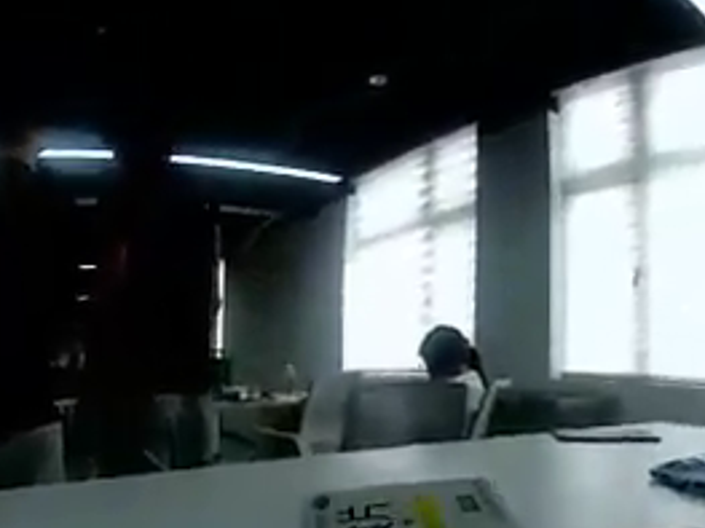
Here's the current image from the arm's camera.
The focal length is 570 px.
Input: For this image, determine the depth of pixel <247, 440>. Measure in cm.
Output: ~358.9 centimetres
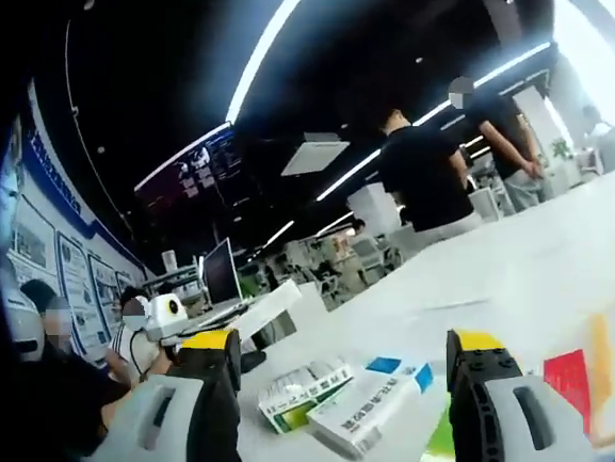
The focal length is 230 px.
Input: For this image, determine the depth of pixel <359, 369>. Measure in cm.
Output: ~24.3 centimetres
